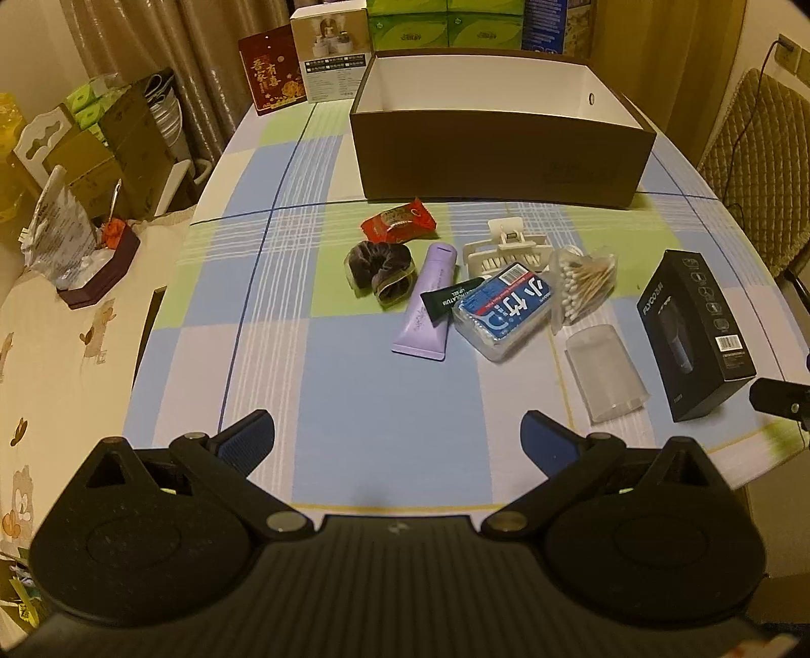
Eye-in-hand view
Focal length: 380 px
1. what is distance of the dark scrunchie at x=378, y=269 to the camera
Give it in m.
0.34 m
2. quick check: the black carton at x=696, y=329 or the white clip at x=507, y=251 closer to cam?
The black carton
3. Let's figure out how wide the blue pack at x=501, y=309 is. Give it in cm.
6 cm
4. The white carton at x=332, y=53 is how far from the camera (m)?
0.53 m
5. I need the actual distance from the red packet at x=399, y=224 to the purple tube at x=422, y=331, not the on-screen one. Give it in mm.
124 mm
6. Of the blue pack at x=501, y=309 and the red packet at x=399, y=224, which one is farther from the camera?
The red packet
